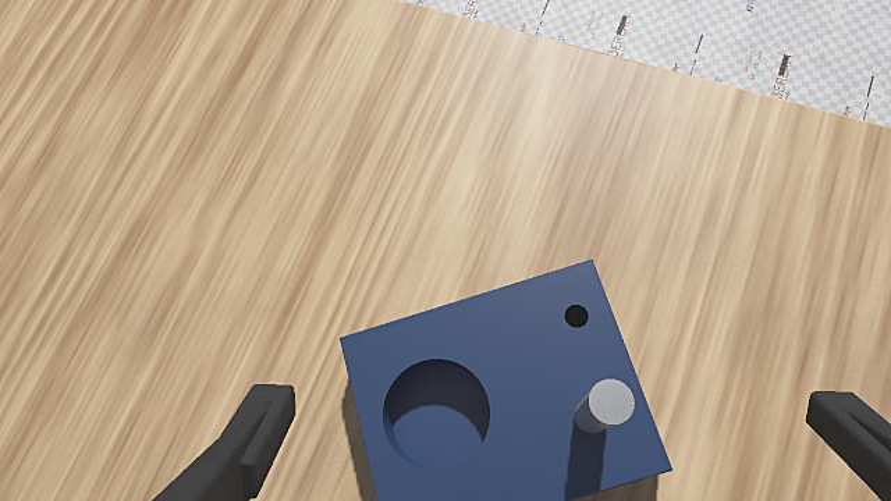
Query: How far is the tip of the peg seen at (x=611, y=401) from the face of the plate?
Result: approx. 6cm
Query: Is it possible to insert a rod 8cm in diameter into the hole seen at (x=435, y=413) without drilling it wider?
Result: no
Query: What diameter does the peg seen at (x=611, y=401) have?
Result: approx. 1cm
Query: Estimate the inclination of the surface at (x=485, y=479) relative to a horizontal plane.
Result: approx. 0°
